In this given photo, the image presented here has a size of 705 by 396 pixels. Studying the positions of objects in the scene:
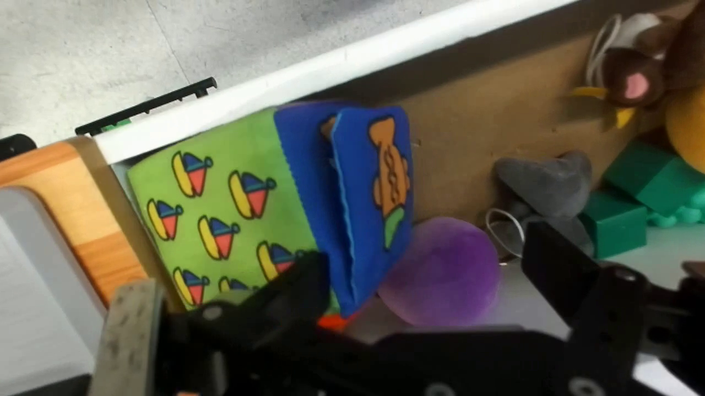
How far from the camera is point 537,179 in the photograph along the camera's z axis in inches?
8.02

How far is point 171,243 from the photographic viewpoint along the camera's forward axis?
0.175m

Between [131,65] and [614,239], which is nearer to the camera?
[614,239]

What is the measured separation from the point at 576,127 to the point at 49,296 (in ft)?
0.845

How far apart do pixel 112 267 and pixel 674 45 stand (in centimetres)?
25.4

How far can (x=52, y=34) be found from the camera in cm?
69.2

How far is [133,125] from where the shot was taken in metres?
0.174

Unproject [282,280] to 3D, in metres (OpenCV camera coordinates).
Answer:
(-0.021, 0.025, 0.123)

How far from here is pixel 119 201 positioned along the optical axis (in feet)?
0.565

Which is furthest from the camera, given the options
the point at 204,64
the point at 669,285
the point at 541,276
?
the point at 204,64

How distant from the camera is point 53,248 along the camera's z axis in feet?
0.517

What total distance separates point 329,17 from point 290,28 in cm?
6.9

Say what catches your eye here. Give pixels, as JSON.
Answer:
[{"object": "purple ball", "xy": [442, 273]}]

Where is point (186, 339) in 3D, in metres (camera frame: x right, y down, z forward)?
(-0.039, 0.033, 0.095)

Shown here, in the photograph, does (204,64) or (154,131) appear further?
(204,64)

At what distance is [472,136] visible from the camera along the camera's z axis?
0.741ft

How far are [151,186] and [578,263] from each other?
0.165 meters

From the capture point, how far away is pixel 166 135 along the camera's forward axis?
6.86 inches
